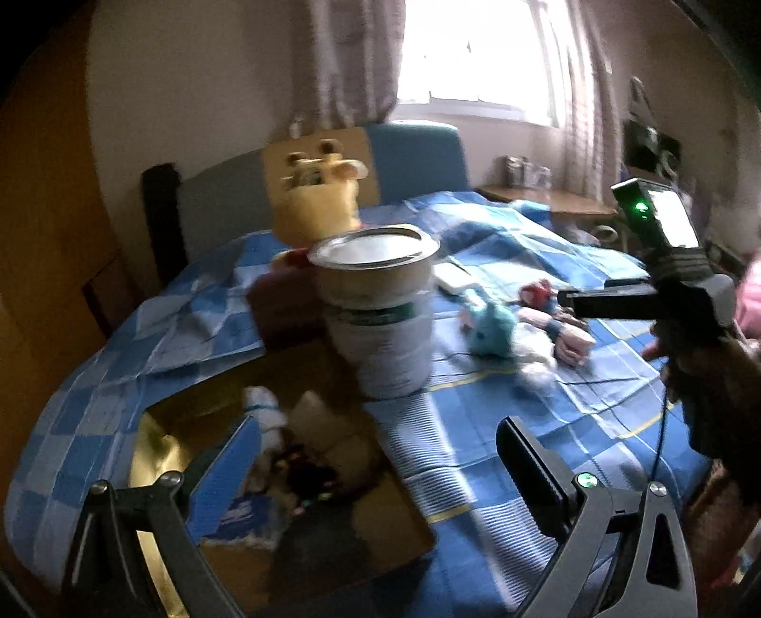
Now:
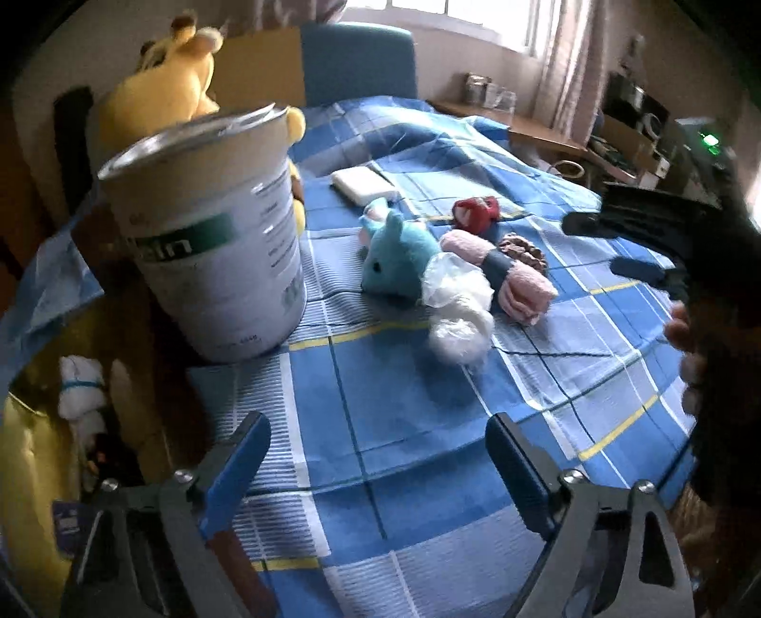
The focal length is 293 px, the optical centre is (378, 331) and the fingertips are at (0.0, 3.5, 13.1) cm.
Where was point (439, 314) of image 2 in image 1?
[522, 361]
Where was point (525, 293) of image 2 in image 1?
[573, 344]
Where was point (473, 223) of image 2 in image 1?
[534, 302]
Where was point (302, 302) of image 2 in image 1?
[431, 361]
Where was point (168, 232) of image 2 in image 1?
[382, 308]
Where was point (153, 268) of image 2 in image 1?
[352, 329]
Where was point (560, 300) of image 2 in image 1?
[598, 346]
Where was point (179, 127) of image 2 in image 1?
[353, 234]
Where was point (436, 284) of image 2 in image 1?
[519, 342]
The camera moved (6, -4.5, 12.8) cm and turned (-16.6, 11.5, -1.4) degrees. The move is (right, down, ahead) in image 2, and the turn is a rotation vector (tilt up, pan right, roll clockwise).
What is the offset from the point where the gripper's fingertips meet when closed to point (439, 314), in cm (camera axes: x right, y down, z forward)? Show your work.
In image 1: (522, 361)
Lens distortion: too large to triangulate
Depth ≈ 20.4 cm
Right of the camera = (x - centre x) * depth / focal length = (439 - 378) * 20.4 / 293 = 4.2 cm
Down from the camera = (y - centre y) * depth / focal length = (314 - 331) * 20.4 / 293 = -1.2 cm
Offset = (right, down, depth) - fingertips = (4.2, -1.2, 20.4) - (0.0, 3.5, 13.1) = (4.2, -4.7, 7.3) cm
Between the fingers? no
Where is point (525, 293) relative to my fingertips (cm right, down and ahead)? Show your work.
In image 1: (573, 344)
Lens distortion: too large to triangulate
Depth ≈ 23.8 cm
Right of the camera ≈ 13.2 cm
Down from the camera ≈ -3.5 cm
Offset = (right, down, depth) - fingertips = (13.2, -3.5, 23.8) - (0.0, 3.5, 13.1) = (13.2, -7.0, 10.7) cm
Between the fingers? no
